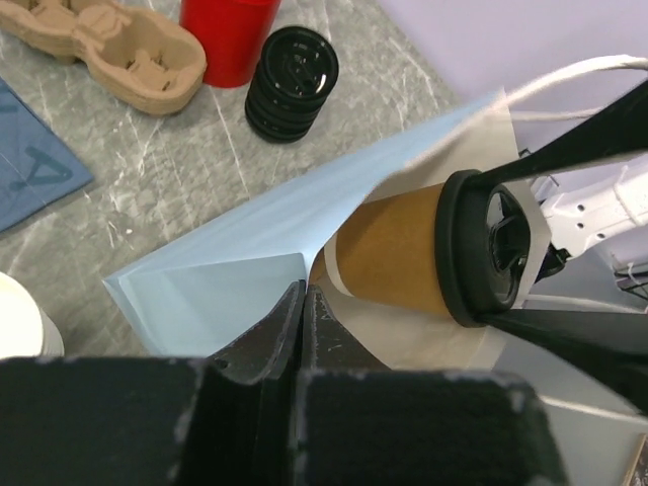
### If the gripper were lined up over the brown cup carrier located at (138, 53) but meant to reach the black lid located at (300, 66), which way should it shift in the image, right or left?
Right.

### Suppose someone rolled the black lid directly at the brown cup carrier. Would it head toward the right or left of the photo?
Left.

